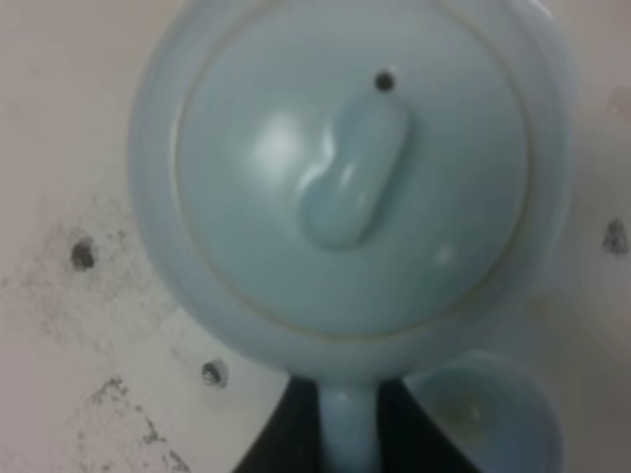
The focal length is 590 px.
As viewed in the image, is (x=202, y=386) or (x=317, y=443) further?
(x=202, y=386)

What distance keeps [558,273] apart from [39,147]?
0.686 feet

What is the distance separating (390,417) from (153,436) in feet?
0.526

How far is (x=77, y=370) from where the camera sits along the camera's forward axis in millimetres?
236

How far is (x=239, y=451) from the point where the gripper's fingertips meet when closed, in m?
0.125

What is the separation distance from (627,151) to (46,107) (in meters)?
0.227

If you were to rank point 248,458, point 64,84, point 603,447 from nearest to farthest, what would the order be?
1. point 248,458
2. point 603,447
3. point 64,84

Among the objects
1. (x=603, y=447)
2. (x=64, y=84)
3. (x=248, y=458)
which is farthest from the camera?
(x=64, y=84)

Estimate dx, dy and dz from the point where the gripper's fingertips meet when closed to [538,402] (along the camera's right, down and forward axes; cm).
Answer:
(7.8, 2.9, 9.9)

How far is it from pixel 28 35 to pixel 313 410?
0.219m

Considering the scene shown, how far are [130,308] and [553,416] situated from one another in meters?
0.165

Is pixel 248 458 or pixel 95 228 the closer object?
pixel 248 458

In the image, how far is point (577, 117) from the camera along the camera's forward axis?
22.5 cm

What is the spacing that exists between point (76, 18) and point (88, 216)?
0.082 meters

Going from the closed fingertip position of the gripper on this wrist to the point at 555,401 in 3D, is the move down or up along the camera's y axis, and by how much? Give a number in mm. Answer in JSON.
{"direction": "down", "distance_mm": 28}

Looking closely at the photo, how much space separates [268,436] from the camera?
9.4 centimetres

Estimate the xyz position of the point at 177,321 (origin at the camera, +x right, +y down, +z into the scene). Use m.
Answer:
(-0.053, 0.032, 0.233)

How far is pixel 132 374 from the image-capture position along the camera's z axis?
9.20 inches

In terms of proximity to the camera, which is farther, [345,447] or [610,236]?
[610,236]

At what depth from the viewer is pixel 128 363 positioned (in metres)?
0.234

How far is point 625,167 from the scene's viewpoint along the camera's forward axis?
222 mm

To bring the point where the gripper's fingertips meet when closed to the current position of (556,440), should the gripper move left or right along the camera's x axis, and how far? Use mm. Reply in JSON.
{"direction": "right", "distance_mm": 83}

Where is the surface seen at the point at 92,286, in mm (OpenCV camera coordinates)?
(-88, 18, 238)

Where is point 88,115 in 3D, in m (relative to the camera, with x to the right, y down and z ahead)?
(-0.091, -0.050, 0.243)

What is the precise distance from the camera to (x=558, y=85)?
0.225 meters

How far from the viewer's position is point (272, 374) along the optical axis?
0.752ft

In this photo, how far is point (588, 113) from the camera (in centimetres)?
22.4
